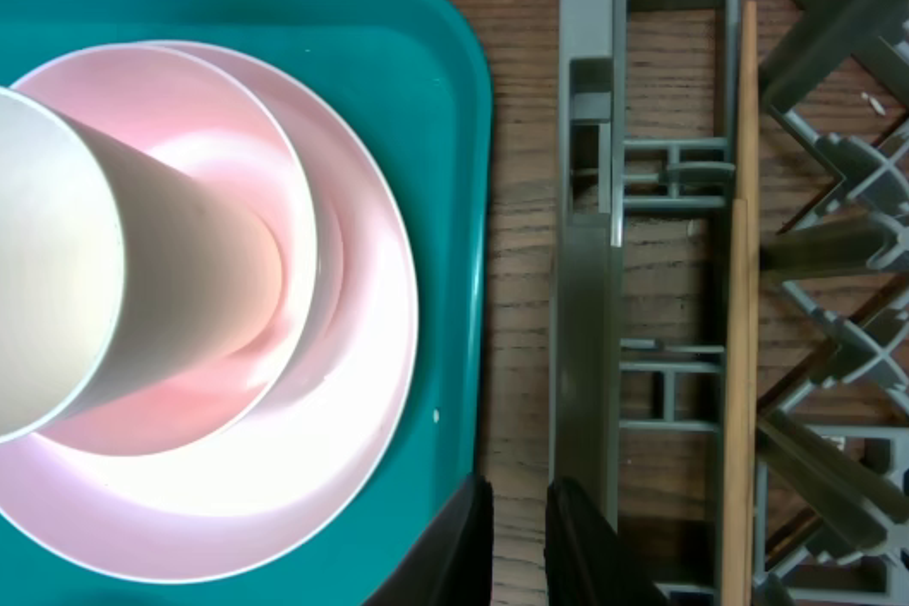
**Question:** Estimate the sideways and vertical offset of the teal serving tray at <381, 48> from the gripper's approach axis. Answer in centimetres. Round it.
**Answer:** It's 5 cm to the left and 7 cm up in the gripper's frame.

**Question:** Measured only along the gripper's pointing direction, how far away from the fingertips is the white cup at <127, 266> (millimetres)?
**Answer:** Approximately 34 mm.

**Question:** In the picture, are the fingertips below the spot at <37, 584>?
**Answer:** No.

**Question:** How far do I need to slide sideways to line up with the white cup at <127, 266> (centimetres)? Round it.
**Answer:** Probably 8 cm to the left.

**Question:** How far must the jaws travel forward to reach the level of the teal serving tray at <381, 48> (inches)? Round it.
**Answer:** Something like 6 in.

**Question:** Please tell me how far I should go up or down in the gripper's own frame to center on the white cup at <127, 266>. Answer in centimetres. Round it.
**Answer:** The TCP, moving up or down in the gripper frame to center on the white cup at <127, 266>, needs to go 3 cm up.

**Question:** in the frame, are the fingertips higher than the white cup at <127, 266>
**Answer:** No.

